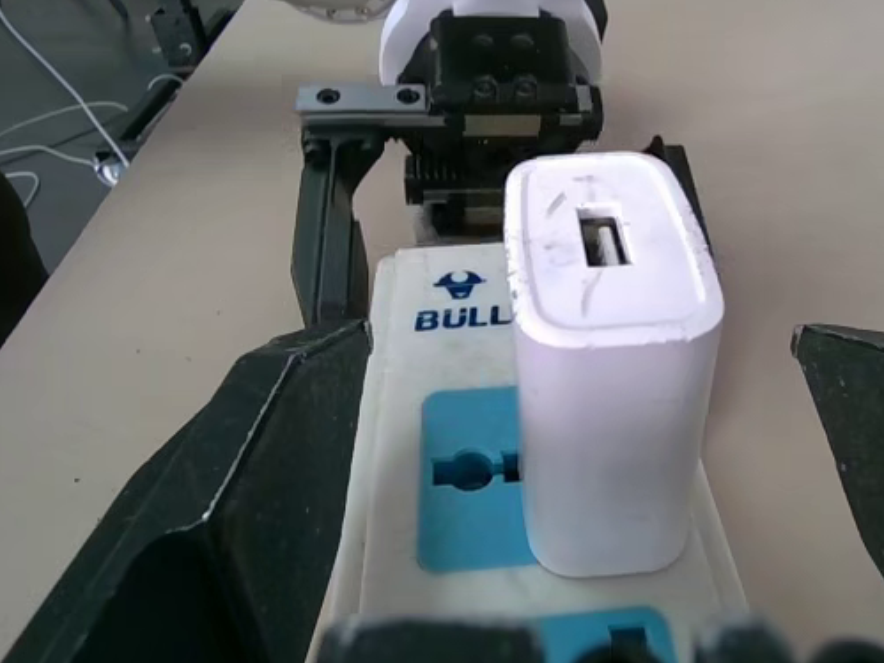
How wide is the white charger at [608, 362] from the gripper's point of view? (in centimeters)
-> 2.5 cm
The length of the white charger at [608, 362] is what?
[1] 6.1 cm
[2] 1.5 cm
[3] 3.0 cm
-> [1]
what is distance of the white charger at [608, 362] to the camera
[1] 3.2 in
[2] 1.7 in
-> [1]
